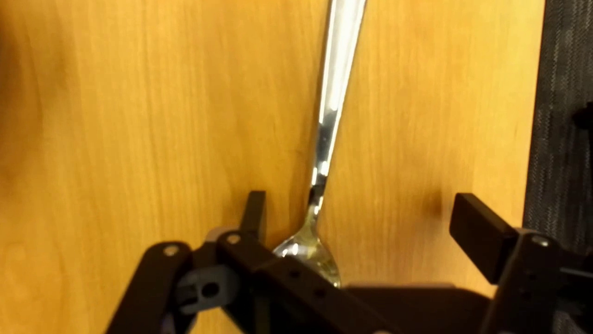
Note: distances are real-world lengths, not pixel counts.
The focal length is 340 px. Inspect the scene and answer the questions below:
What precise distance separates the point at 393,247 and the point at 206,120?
0.11 m

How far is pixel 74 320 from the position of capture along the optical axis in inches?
6.56

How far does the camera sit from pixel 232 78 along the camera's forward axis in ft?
0.51

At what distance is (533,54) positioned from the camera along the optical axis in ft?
0.51

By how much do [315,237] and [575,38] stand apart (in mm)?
1082

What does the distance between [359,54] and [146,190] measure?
117 millimetres

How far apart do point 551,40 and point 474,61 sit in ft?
3.19

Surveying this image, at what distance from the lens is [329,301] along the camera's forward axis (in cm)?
7.9

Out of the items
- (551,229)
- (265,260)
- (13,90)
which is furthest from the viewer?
(551,229)

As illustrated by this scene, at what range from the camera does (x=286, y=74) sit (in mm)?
155

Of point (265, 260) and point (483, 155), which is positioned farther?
point (483, 155)

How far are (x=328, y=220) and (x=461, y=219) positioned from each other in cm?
5.9

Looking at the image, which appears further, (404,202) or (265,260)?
(404,202)

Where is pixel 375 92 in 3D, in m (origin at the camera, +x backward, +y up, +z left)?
(-0.157, 0.035, -0.036)

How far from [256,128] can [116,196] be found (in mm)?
73

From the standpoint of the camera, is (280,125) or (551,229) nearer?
(280,125)

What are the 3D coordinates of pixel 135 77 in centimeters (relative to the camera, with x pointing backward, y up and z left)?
(-15.2, 4.0, 7.3)

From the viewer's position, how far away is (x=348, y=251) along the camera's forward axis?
0.17 meters

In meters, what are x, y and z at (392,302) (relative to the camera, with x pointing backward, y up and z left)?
(-0.088, -0.035, -0.025)

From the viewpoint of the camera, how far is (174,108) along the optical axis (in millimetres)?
155

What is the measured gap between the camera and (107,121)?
154 millimetres

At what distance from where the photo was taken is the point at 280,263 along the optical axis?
9.3cm

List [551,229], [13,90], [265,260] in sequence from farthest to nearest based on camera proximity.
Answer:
[551,229]
[13,90]
[265,260]
